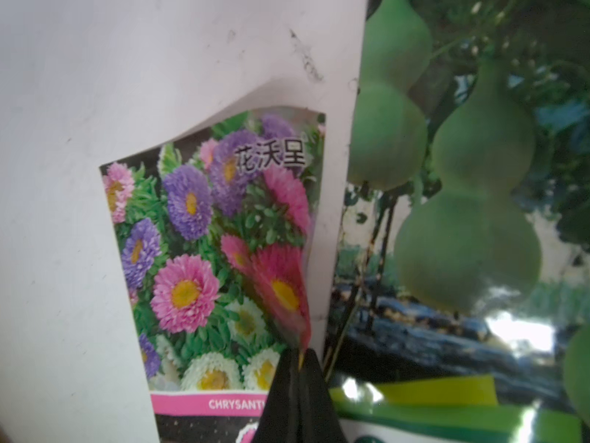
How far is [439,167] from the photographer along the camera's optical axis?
0.083 meters

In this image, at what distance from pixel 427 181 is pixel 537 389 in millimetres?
73

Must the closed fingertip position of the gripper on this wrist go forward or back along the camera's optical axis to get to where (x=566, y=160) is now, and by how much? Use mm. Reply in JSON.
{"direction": "back", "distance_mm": 23}

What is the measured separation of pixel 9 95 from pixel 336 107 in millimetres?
162

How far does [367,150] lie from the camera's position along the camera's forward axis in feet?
0.291

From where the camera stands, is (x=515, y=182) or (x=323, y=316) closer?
(x=515, y=182)

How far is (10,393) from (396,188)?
0.766 ft

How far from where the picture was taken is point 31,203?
0.127 metres

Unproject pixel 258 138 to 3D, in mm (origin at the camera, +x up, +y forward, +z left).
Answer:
(28, 90, 13)

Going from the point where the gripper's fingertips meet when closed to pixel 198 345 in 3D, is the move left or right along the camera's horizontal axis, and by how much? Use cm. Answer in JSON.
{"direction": "left", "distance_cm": 4.1}

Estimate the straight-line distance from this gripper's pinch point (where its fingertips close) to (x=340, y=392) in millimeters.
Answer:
23

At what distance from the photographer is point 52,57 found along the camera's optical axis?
0.115 m

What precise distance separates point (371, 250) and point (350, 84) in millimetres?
56

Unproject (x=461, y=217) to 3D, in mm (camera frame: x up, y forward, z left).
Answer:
(1, 84, -56)

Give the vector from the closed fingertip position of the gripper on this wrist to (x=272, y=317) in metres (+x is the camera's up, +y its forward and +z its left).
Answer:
(0.016, 0.001, 0.009)

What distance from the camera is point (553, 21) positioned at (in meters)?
0.070

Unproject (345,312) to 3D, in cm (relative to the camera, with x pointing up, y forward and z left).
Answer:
(-3.3, 9.6, -1.9)

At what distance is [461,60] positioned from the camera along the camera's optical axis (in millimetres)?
77

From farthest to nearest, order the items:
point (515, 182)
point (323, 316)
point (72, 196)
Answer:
point (72, 196) > point (323, 316) > point (515, 182)

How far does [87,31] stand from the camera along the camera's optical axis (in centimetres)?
10.9

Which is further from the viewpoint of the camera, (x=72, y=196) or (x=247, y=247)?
(x=72, y=196)

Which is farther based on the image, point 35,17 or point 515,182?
point 35,17

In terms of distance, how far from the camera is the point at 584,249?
0.244ft

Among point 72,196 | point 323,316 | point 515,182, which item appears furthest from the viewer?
point 72,196

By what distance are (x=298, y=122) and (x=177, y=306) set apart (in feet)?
0.280

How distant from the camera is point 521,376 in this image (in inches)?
3.25

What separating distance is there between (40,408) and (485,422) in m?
0.219
